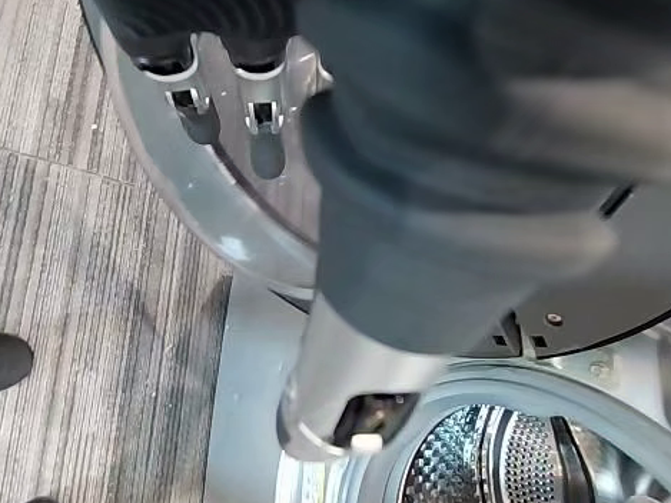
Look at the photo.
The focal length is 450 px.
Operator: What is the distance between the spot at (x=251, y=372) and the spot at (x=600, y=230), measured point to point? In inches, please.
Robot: 20.7 in
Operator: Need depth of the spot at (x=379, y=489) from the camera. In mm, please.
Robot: 443 mm
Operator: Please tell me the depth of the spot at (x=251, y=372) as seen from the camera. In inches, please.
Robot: 21.8 in
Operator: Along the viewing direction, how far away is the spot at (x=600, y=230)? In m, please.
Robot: 0.074 m
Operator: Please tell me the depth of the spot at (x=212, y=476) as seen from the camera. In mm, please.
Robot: 564 mm
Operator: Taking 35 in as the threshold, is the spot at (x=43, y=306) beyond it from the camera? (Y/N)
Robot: N
